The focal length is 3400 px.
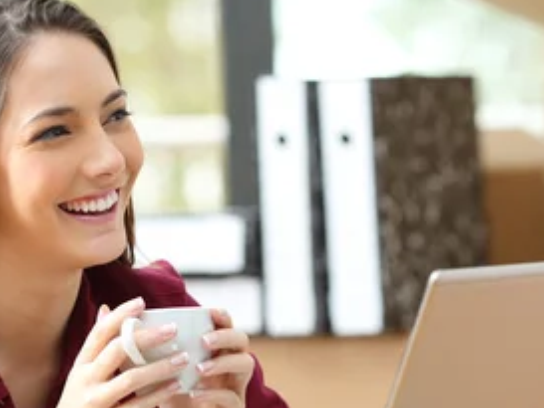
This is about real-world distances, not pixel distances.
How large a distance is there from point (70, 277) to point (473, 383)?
885 mm

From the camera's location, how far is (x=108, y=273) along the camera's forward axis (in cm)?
297

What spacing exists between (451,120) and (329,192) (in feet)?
0.62

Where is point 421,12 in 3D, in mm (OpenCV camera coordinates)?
(295, -378, 6739)

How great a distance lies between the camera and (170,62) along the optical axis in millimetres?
7940

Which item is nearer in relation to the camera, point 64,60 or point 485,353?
point 485,353

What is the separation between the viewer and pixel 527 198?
15.3 ft

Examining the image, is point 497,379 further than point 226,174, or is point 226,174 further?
point 226,174

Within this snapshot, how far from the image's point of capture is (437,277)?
183 cm

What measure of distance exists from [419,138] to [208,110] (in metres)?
3.56

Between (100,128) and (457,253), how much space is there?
184cm

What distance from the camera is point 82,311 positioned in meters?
2.88

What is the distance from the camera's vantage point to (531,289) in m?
1.95

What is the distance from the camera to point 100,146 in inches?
105

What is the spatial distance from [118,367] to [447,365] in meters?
0.47

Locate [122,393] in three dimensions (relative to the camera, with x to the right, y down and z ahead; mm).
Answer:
(-102, 129, 2320)

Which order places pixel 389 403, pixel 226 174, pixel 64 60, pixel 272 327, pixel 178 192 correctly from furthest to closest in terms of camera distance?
pixel 178 192, pixel 226 174, pixel 272 327, pixel 64 60, pixel 389 403

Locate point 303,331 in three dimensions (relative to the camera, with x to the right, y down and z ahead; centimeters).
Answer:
(4, 16, 439)

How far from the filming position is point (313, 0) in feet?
20.5

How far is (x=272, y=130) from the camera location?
4.48m

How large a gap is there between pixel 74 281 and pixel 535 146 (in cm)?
197

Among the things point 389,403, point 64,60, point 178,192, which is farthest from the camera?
point 178,192
